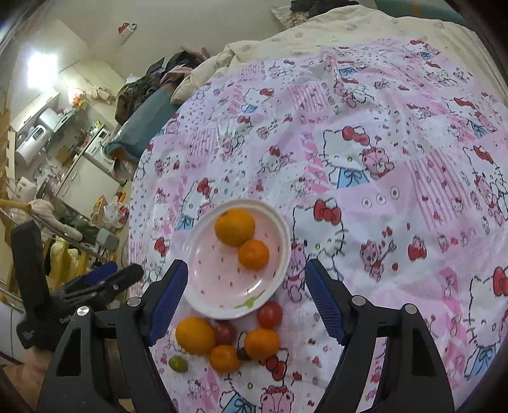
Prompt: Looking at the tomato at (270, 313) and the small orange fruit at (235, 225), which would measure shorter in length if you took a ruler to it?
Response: the tomato

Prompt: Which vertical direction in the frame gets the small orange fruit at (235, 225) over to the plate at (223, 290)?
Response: down

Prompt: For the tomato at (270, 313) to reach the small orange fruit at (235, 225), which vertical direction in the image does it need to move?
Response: up

